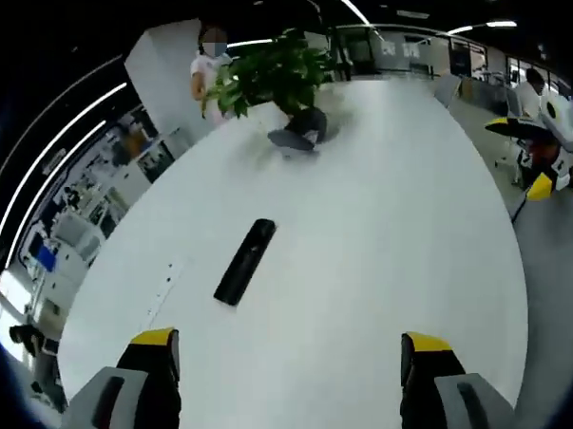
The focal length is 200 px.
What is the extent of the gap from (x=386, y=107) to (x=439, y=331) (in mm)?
740

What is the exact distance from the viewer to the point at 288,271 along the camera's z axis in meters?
0.266

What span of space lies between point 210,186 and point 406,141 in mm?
520

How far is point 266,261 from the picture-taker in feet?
0.947

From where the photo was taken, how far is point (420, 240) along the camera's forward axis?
9.24 inches

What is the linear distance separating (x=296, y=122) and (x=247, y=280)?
1.390ft

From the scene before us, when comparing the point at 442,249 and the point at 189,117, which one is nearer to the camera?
the point at 442,249

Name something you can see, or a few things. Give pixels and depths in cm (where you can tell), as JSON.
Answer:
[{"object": "potted green plant", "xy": [273, 70], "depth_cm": 39.5}, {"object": "black remote control", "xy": [244, 262], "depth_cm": 28.8}, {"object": "white strip", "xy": [165, 282], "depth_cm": 31.8}, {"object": "white table", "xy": [377, 255], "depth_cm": 24.2}, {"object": "person", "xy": [206, 70]}]

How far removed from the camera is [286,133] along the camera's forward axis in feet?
1.349

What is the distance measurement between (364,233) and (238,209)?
0.248 m

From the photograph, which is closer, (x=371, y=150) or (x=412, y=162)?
(x=412, y=162)

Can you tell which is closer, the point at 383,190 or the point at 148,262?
the point at 383,190

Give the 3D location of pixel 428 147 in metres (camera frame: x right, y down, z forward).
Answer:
(0.338, -0.172, 0.379)

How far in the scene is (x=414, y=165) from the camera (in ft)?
1.134

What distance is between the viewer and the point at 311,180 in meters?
0.395

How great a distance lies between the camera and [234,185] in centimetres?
47.0

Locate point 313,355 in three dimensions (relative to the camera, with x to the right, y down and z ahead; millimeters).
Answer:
(28, 153, 179)

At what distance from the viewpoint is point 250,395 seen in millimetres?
157
